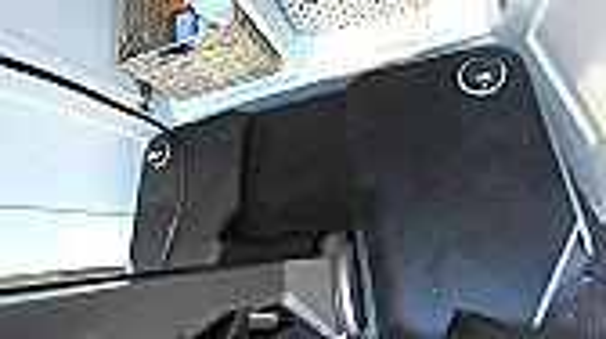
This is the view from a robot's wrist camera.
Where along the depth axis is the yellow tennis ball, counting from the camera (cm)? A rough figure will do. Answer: This image doesn't seem to have a yellow tennis ball in it.
Give a pixel on the woven basket, and its distance along the optical axis in cm. Answer: (x=189, y=45), 62 centimeters
